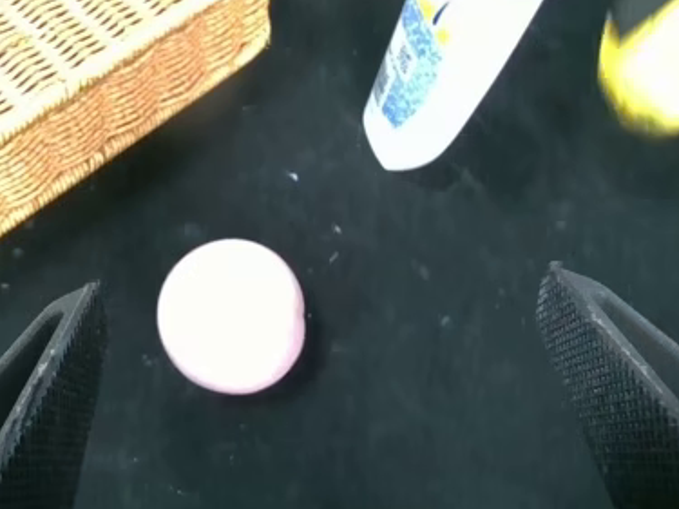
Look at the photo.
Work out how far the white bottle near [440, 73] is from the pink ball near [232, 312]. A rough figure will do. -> It comes to 13 centimeters.
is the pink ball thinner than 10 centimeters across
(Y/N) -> Y
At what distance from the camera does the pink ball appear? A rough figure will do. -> About 25 centimeters.
